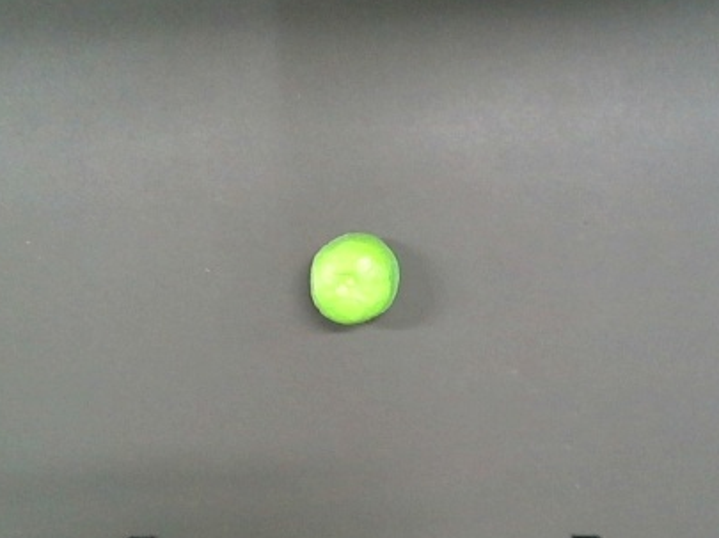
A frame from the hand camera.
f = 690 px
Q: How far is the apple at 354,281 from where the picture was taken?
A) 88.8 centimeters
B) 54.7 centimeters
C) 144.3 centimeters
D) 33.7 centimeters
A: B
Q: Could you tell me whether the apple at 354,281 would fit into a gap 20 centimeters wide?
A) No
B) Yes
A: B
